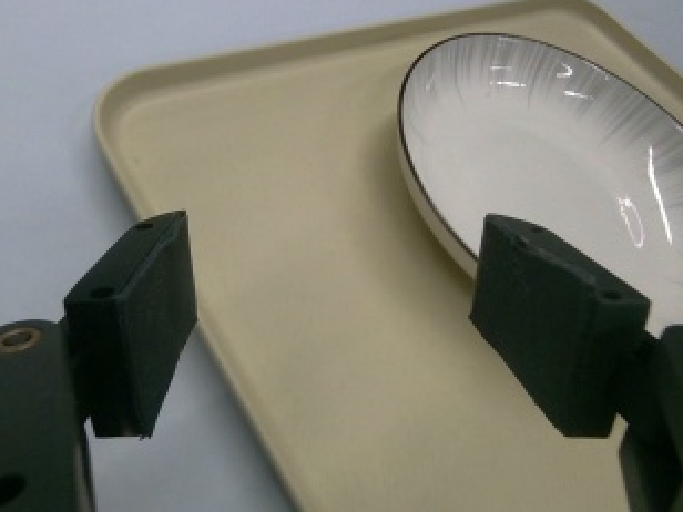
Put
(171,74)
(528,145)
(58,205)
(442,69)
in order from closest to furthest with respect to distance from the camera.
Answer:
(58,205)
(171,74)
(442,69)
(528,145)

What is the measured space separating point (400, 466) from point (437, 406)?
0.090ft

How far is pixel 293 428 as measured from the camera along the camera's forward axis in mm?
159

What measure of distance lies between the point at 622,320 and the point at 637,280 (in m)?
0.204

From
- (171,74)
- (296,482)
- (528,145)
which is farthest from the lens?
(528,145)

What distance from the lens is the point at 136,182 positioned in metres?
0.185

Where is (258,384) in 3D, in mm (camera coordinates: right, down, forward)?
(-28, 44, 162)

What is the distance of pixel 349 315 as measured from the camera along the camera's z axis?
18.8 cm

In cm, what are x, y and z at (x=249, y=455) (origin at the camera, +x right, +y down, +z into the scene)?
(-3.0, 6.4, 15.1)

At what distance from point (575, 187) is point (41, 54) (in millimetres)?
280

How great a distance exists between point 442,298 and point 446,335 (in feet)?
0.056

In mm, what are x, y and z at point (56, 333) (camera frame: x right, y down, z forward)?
(-42, 11, 68)

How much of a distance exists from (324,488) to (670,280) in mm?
207

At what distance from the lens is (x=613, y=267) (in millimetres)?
253

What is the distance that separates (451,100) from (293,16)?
0.105 metres

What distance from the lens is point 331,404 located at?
16.8 cm

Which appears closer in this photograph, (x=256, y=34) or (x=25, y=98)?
(x=25, y=98)

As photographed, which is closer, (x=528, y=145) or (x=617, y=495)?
(x=617, y=495)

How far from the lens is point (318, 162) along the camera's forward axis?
0.735 feet

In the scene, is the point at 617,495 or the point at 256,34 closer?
the point at 617,495

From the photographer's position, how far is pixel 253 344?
0.555ft

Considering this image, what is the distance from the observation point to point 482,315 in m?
0.109

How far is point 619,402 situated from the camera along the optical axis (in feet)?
0.265
